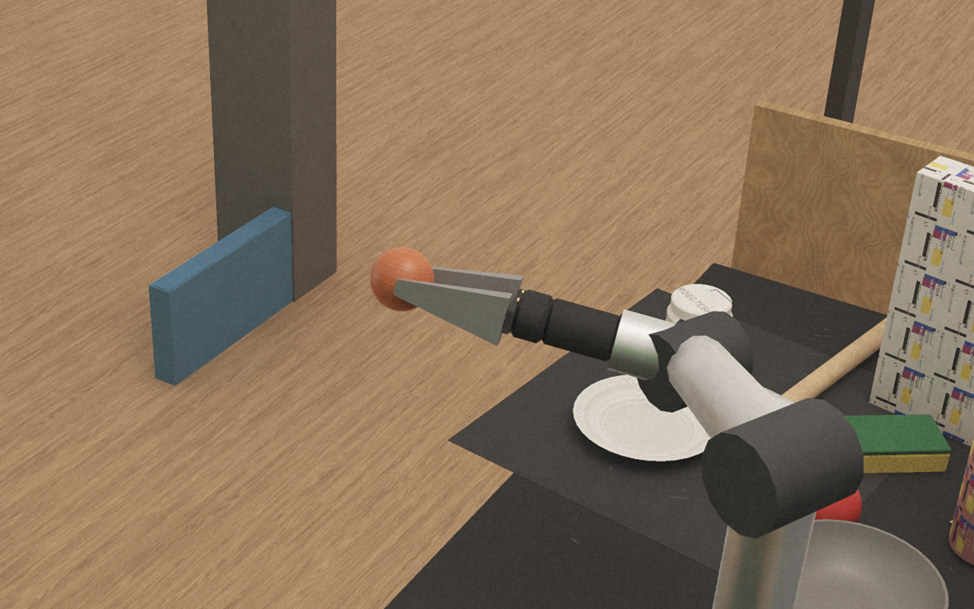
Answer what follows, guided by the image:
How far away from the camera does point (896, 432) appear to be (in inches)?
66.24

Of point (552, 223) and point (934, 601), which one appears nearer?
point (934, 601)

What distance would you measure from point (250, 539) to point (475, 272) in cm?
154.5

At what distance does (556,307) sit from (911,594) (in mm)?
450

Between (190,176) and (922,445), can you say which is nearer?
(922,445)

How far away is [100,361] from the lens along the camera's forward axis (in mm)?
3304

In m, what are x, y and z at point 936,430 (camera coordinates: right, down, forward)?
(0.484, 0.136, 1.688)

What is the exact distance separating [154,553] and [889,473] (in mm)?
1537

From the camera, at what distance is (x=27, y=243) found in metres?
3.724

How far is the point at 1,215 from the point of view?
3.838m

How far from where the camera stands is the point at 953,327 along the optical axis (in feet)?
5.496

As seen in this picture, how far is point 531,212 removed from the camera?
398.4 cm

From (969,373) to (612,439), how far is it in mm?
390

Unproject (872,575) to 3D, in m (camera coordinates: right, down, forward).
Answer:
(0.371, 0.261, 1.508)

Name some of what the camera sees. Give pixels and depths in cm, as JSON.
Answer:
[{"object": "plate", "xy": [636, 422], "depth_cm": 172.0}]

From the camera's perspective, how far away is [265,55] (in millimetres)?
3270

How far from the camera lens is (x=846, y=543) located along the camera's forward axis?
1.525 metres

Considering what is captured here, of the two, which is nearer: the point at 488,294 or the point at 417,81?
the point at 488,294
